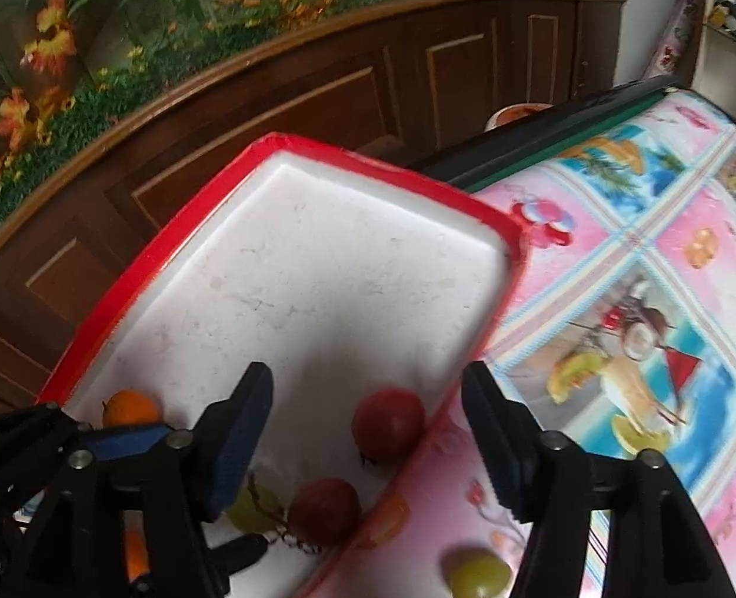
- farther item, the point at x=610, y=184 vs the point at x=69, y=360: point at x=610, y=184
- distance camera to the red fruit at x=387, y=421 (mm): 136
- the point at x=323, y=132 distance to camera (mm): 846
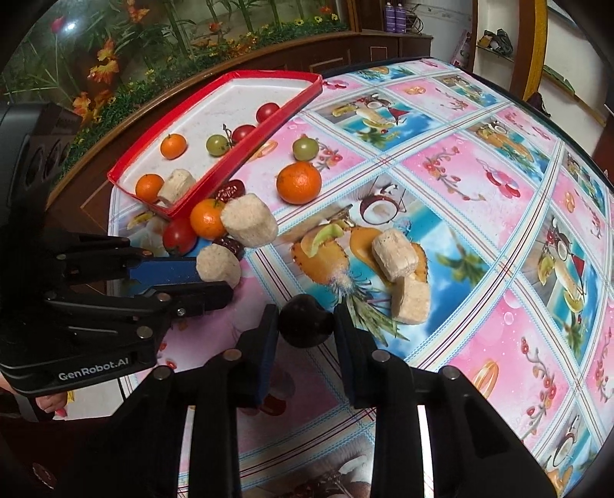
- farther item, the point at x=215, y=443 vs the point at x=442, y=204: point at x=442, y=204
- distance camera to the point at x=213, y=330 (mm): 147
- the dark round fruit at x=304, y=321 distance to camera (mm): 109
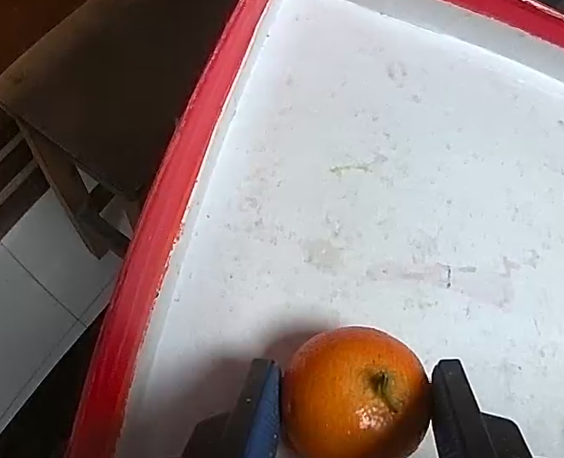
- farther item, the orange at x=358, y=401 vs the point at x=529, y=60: point at x=529, y=60
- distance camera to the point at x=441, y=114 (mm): 173
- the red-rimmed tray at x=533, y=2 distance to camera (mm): 167
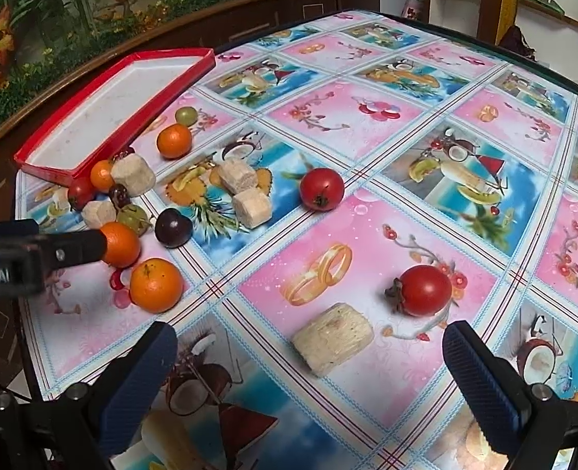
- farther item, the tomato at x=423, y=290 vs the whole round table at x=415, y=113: whole round table
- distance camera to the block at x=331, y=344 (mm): 139
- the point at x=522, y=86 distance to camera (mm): 340
